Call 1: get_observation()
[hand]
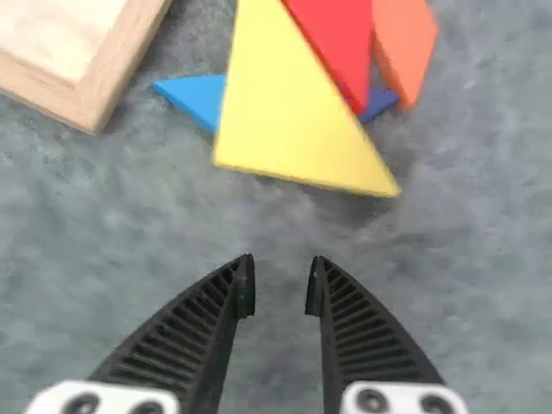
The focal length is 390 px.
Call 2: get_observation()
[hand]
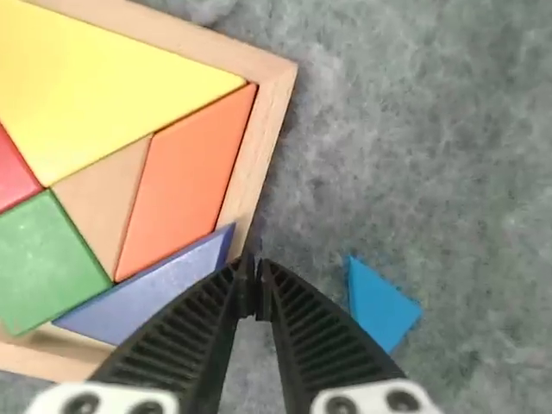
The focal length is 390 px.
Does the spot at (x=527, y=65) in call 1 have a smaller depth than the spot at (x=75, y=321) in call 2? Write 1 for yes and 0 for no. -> 0
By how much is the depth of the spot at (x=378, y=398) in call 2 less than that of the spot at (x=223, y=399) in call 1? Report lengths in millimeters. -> 58 mm.
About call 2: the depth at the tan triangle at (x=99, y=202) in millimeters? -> Roughly 121 mm.
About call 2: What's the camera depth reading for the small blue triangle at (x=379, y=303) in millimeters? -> Roughly 136 mm.
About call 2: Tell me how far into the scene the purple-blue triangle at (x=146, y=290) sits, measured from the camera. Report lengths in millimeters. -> Roughly 125 mm.
